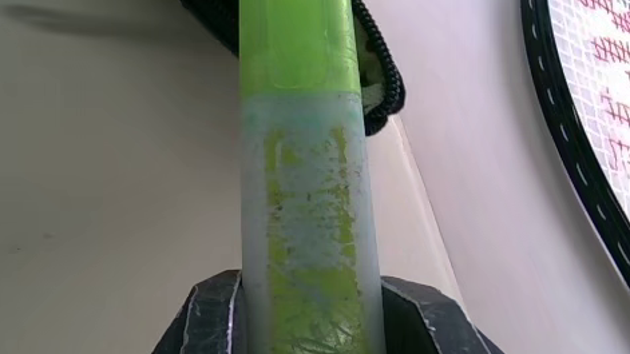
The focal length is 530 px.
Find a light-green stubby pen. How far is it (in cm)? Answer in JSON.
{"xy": [301, 179], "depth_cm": 9.0}
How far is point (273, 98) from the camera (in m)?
0.096
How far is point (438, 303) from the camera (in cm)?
7.6
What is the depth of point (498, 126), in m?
0.334
